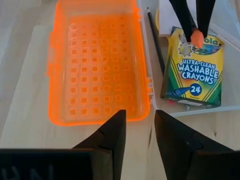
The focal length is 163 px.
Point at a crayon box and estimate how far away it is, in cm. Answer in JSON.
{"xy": [195, 67], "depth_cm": 21.3}
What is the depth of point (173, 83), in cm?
21.0
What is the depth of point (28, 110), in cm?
27.0
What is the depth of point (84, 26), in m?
0.294
